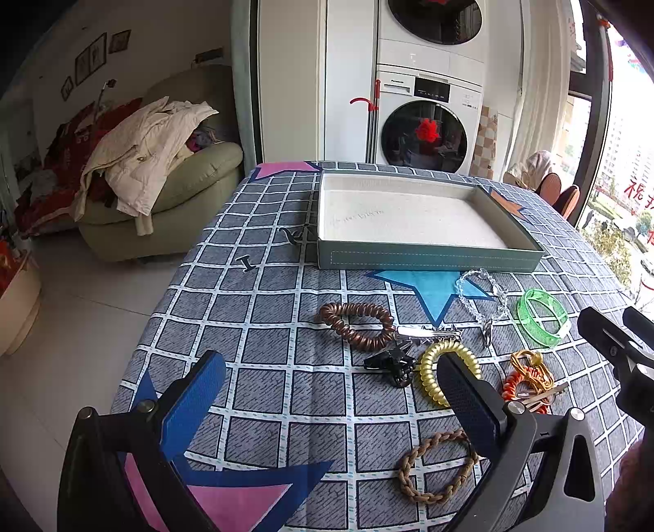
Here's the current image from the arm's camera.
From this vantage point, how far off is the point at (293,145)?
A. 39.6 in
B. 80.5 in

A

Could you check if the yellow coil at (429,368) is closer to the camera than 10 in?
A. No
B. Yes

B

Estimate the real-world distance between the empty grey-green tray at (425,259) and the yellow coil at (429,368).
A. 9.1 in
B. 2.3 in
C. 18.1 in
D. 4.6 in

D

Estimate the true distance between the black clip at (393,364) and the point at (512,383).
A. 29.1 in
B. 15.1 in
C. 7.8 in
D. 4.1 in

D

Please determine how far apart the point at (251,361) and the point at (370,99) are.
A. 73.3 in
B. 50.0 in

B

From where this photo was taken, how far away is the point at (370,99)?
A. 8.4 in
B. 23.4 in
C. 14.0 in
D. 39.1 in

D

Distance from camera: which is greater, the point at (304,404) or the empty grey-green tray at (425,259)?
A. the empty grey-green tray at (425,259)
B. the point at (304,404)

A

